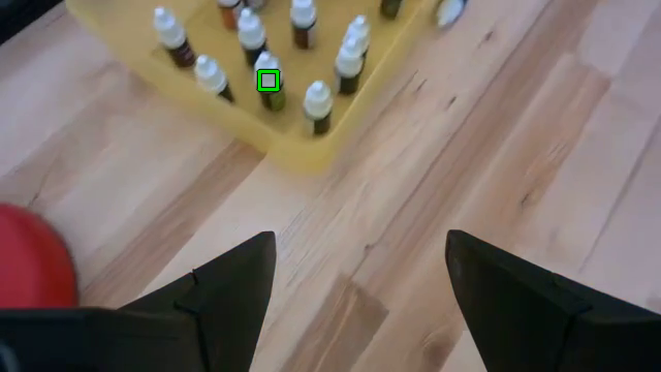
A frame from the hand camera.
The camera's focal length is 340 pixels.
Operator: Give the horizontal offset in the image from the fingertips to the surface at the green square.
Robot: 53 millimeters left
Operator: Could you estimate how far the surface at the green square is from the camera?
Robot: 219 millimeters
